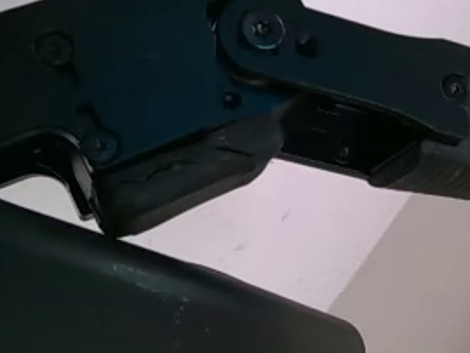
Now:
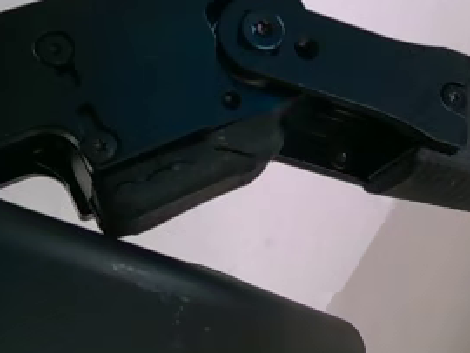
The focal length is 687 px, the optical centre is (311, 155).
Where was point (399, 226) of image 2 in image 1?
[423, 213]
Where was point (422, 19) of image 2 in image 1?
[455, 1]
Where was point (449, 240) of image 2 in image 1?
out of view
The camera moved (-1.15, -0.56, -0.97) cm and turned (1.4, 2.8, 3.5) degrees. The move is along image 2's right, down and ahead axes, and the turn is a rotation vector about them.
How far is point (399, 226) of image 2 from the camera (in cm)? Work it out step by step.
Same point in image 1: (423, 213)
Lens distortion: small
Without the rotation = (423, 213) rotated by (-1.4, -2.8, -3.5) degrees = (393, 224)
Disparity in x = 393 - 399 = -6 px, too small to triangulate
Depth ≈ 112.9 cm
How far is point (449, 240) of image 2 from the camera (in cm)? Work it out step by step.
Same point in image 1: out of view, so can't triangulate
Depth ≈ 113.3 cm
